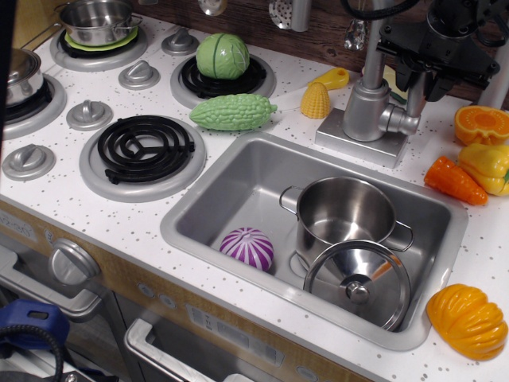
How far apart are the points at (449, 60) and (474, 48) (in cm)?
2.5
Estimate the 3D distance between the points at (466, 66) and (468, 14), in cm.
6.8
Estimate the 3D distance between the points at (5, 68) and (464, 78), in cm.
39.7
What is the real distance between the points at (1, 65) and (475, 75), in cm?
40.0
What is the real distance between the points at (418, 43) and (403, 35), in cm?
1.5
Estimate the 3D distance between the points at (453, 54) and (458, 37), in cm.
3.4
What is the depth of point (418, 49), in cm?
41.3
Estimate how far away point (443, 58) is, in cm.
40.6
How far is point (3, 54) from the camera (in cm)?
12.5
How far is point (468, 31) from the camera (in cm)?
36.5
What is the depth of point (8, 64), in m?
0.127
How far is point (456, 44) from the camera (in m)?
0.384
